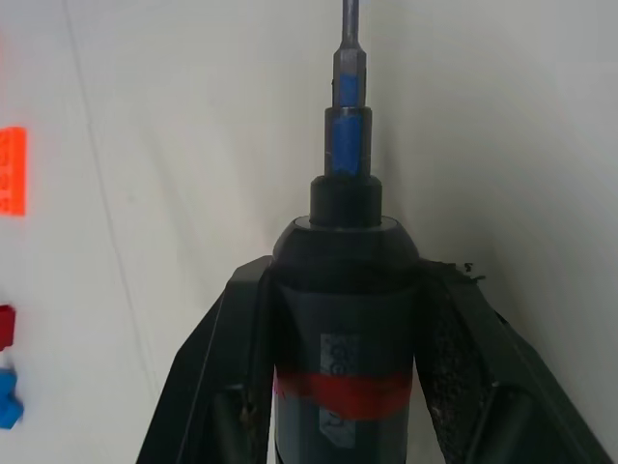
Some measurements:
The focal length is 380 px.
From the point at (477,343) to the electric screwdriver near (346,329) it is 0.02 meters.
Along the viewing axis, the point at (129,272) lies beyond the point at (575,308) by 0.10 meters.
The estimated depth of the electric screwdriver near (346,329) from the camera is 0.07 meters.
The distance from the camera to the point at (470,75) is 0.10 meters.
